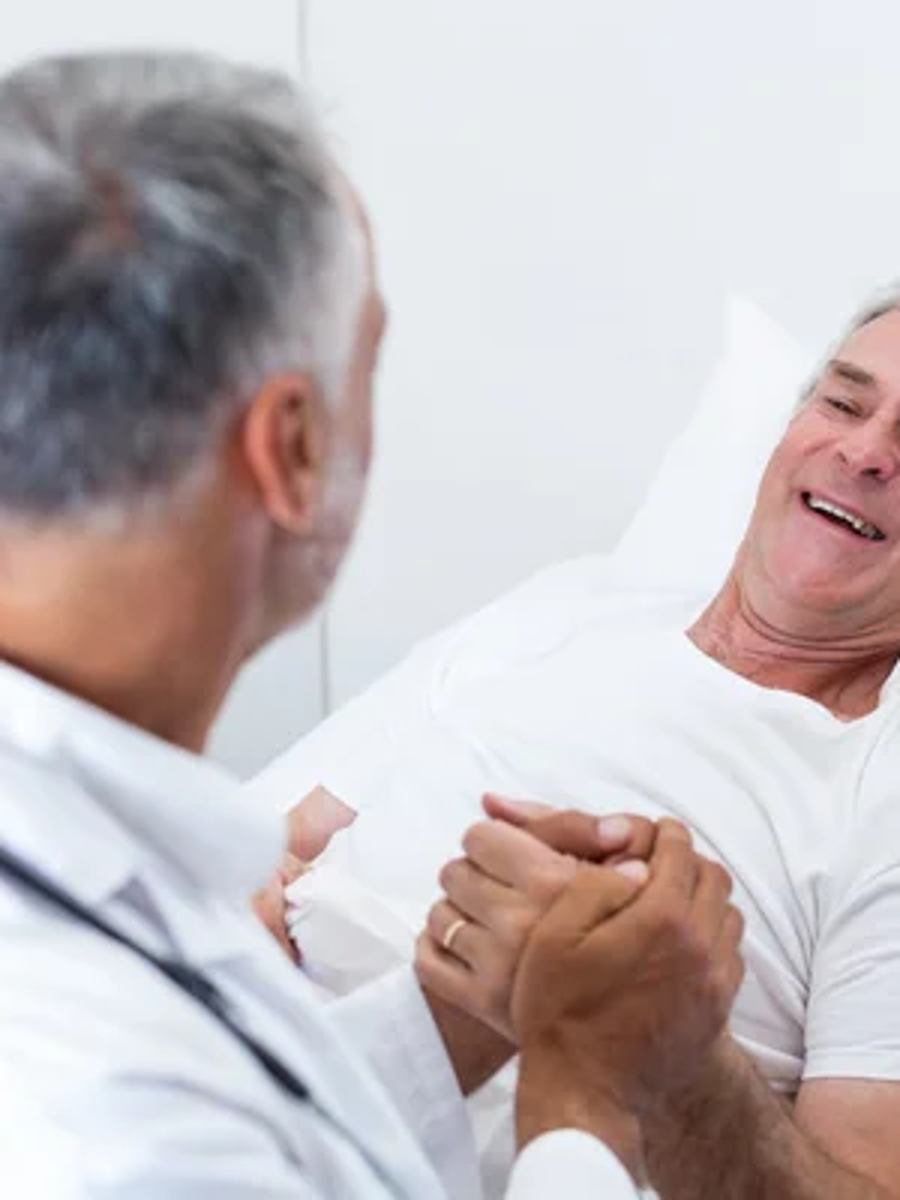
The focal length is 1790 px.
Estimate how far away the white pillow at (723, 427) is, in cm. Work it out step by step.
Endpoints: (776, 320), (653, 584)
True size ≈ 29.9 cm
Size in the image = √((776 - 653)² + (584 - 320)²) = 291 px
Distance from the camera = focal length · true size / size in the image = 1790 · 29.9 / 291 = 183.9 cm
